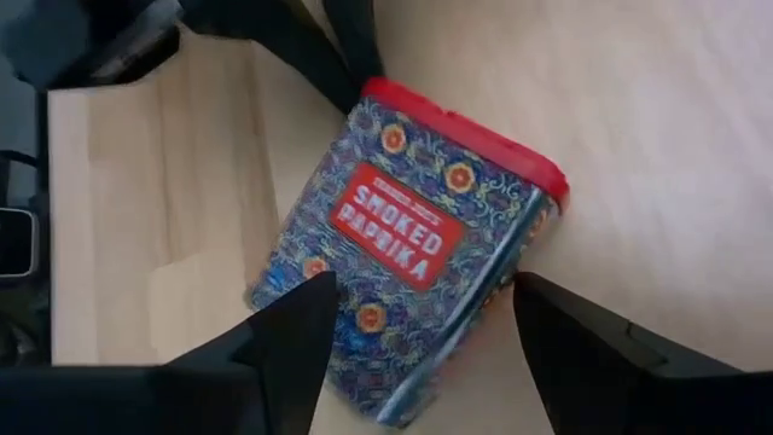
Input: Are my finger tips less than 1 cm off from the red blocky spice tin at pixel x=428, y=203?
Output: nope
